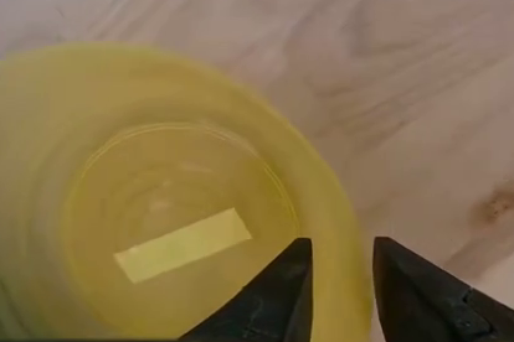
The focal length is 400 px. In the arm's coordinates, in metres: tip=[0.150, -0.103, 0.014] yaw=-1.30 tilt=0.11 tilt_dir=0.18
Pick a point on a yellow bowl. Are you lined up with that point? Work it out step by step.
Yellow bowl: pixel (130, 210)
Spot straight below the gripper: (335, 220)
Offset right in the image ≈ -0.072 m
Offset up in the image ≈ 0.003 m
Image right, in the arm's axes = (cos(yaw), sin(yaw)) = (cos(-1.30), sin(-1.30)) = (0.267, -0.964)
Image up, in the arm's axes = (-sin(yaw), cos(yaw)) = (0.964, 0.267)
Move = offset right × image right + offset up × image up = -0.072 × (0.267, -0.964) + 0.003 × (0.964, 0.267) = (-0.016, 0.070) m
Target = tip + move = (0.150, -0.103) + (-0.016, 0.070) = (0.134, -0.033) m
Length of the move = √((-0.016)² + 0.070²) = 0.072 m
Lined up (within 0.02 m)? 0.072 ≥ 0.02, so no
